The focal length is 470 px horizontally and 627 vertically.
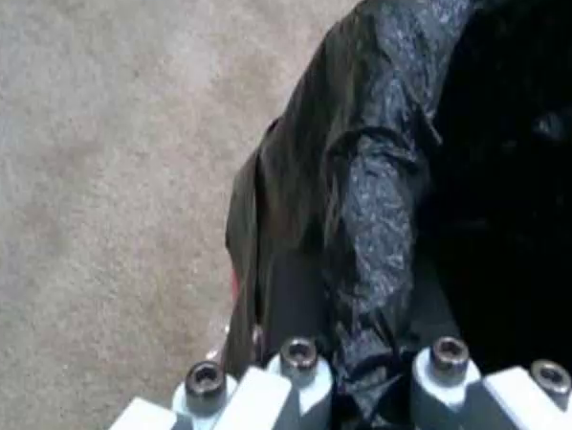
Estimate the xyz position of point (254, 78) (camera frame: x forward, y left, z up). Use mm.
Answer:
(611, 38, 131)

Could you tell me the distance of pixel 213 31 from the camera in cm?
62.5

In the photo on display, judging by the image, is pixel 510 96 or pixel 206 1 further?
pixel 206 1

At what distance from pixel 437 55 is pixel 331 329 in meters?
0.06

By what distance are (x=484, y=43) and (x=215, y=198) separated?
1.197ft

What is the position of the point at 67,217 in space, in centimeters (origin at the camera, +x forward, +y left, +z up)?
(41.7, 19.1, -0.2)

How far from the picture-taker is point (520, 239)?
216mm

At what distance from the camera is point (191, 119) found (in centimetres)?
53.4

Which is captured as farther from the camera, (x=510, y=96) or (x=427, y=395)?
(x=510, y=96)

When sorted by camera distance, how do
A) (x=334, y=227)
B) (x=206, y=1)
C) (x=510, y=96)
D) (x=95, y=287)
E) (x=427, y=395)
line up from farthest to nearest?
1. (x=206, y=1)
2. (x=95, y=287)
3. (x=510, y=96)
4. (x=334, y=227)
5. (x=427, y=395)

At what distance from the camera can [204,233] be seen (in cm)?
46.6

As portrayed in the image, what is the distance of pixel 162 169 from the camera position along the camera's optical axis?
19.02 inches

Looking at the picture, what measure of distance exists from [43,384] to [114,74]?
27.2cm

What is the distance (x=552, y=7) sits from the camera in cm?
15.5

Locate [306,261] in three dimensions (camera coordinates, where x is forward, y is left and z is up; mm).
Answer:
(109, -5, -8)

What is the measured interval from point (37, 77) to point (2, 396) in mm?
251

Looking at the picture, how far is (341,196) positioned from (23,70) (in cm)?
47.6

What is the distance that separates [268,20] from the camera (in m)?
0.68

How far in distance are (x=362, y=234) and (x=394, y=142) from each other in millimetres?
19

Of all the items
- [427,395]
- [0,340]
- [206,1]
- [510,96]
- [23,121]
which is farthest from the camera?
[206,1]

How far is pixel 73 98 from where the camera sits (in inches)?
19.06

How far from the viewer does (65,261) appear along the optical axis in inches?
15.65
